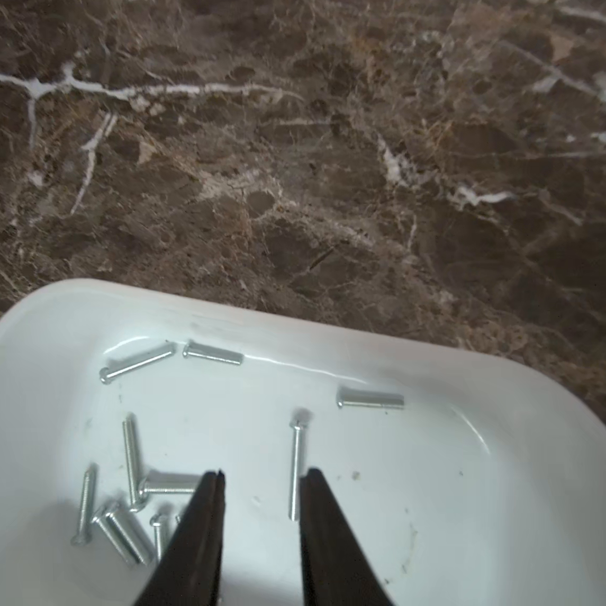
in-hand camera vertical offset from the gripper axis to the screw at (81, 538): down: 112 mm
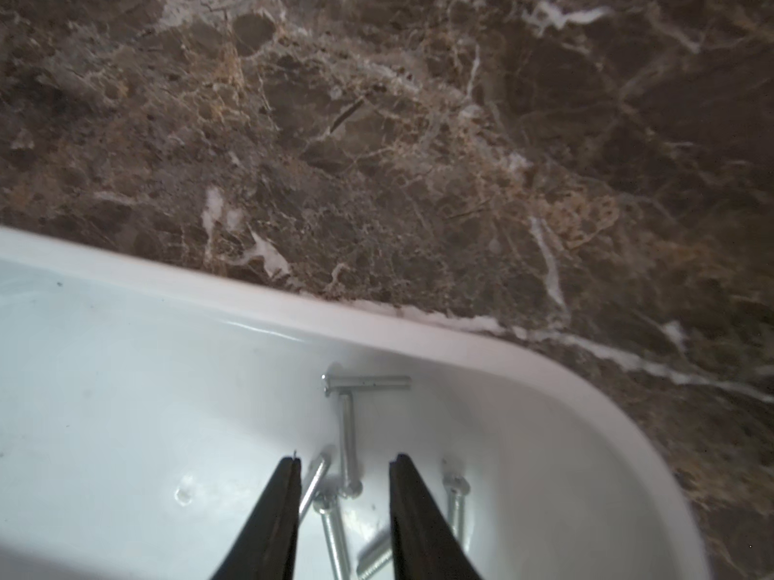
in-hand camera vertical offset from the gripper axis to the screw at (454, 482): down: 26 mm
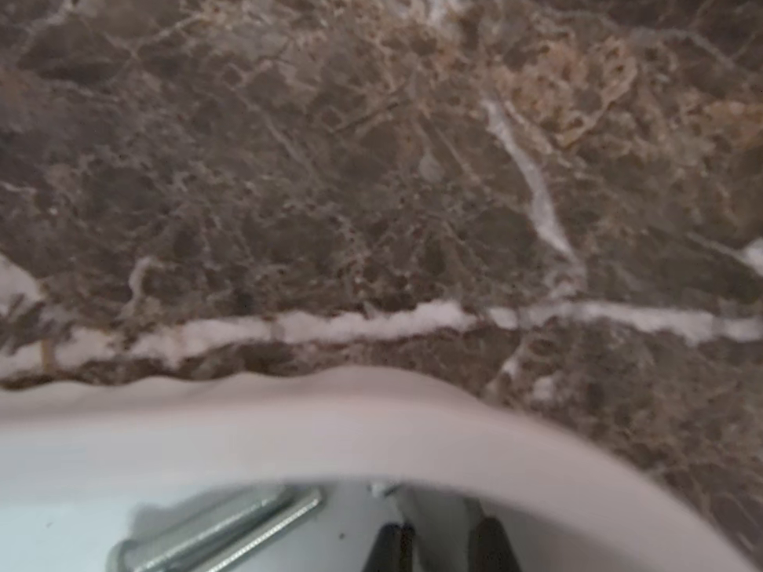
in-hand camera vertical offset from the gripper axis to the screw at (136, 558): down: 9 mm
